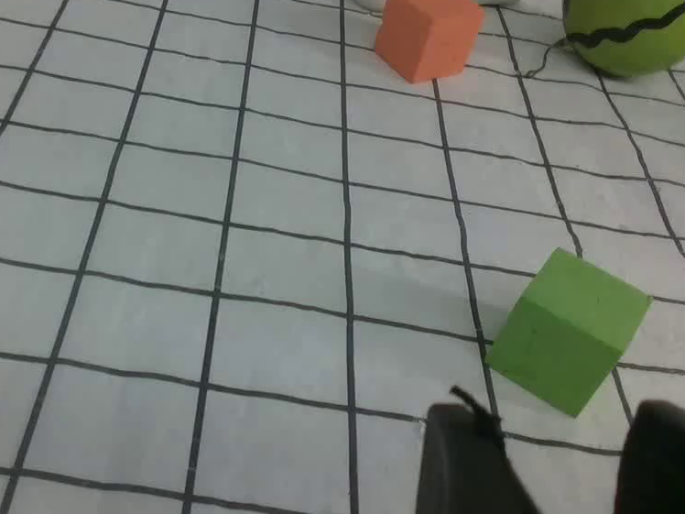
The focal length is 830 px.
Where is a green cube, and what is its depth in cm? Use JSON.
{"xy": [569, 343], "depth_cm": 26.1}
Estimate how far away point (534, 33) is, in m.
0.47
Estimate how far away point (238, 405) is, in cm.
25.4
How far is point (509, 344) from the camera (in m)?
0.28
